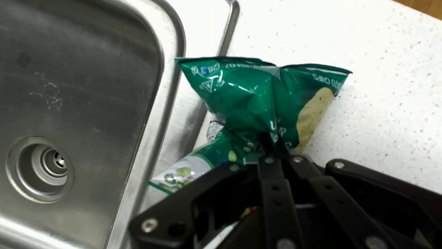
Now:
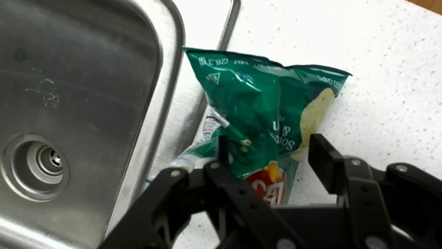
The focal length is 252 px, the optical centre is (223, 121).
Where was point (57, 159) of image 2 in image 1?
[61, 161]
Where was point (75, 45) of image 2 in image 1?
[77, 49]
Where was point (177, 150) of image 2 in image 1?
[179, 153]
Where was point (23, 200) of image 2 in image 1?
[29, 201]
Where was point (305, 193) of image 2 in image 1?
hidden
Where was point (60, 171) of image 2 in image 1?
[65, 173]
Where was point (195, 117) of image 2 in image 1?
[196, 121]
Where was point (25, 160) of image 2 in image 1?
[29, 162]
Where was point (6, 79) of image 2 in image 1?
[10, 83]
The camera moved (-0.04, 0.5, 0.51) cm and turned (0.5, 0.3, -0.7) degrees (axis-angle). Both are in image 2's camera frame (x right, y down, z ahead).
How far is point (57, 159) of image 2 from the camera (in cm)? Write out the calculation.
Match in image 1: (61, 161)
Lens distortion: small
Without the rotation = (61, 161) rotated by (-0.5, -0.3, 0.7) degrees = (58, 161)
Parallax in y = 161 - 159 = 2 px, too small to triangulate
Estimated depth ≈ 44.7 cm
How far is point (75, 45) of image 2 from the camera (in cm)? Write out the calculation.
Match in image 1: (77, 49)
Lens distortion: small
Without the rotation = (77, 49) rotated by (-0.5, -0.3, 0.7) degrees = (76, 49)
Parallax in y = 49 - 45 = 4 px, too small to triangulate
Estimated depth ≈ 35.1 cm
